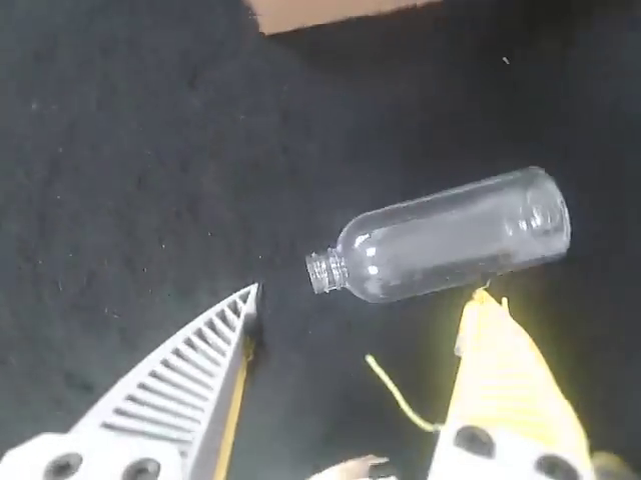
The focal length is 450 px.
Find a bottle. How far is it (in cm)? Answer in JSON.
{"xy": [502, 224], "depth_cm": 20.1}
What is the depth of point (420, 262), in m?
0.20
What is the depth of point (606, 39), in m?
0.22
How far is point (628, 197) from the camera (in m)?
0.23
